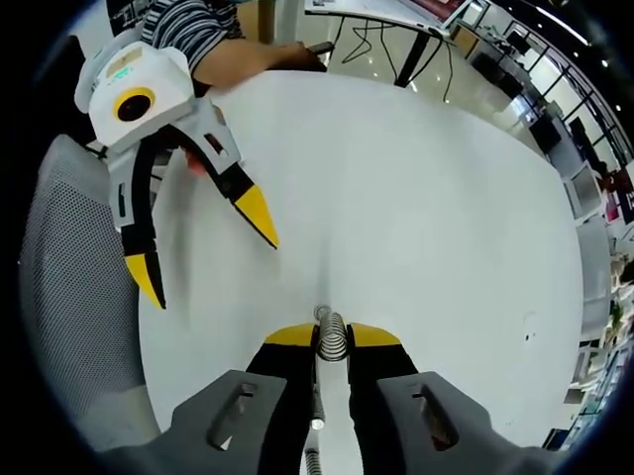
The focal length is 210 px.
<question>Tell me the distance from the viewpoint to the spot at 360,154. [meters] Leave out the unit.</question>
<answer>0.249</answer>
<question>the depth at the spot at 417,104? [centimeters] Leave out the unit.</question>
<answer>30.6</answer>
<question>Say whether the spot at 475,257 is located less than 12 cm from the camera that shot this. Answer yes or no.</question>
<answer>no</answer>
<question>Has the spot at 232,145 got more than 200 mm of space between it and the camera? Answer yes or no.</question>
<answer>no</answer>
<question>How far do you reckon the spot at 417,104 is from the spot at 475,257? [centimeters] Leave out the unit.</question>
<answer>28.6</answer>
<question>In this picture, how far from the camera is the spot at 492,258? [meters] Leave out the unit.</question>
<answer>0.231</answer>
